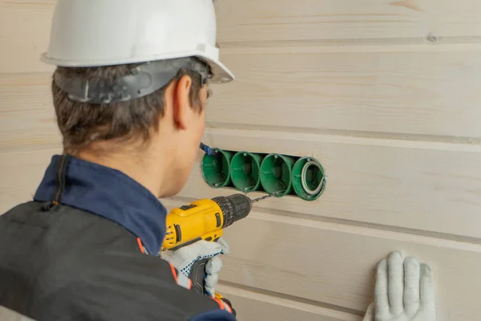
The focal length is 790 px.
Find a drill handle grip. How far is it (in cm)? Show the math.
Location: (198, 276)
Edge pixels: (198, 293), (200, 260)
Span in pixels = sqrt((200 - 198)**2 + (293 - 260)**2) = 33 px
Actual span ~ 5.3 cm
Distance from the camera = focal length * actual span / span in pixels = 790 * 5.3 / 33 = 126.9 cm
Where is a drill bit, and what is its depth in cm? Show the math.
Location: (264, 197)
Edge pixels: (251, 201), (281, 192)
Span in pixels = sqrt((281 - 251)**2 + (201 - 192)**2) = 31 px
Actual span ~ 5.5 cm
Distance from the camera = focal length * actual span / span in pixels = 790 * 5.5 / 31 = 140.2 cm
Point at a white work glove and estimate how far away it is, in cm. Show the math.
Location: (199, 254)
Edge pixels: (160, 253), (221, 263)
Span in pixels = sqrt((221 - 160)**2 + (263 - 253)**2) = 62 px
Actual span ~ 9.9 cm
Distance from the camera = focal length * actual span / span in pixels = 790 * 9.9 / 62 = 126.1 cm
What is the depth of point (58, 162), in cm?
95.1
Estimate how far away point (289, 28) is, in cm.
128.5
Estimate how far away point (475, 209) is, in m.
1.186
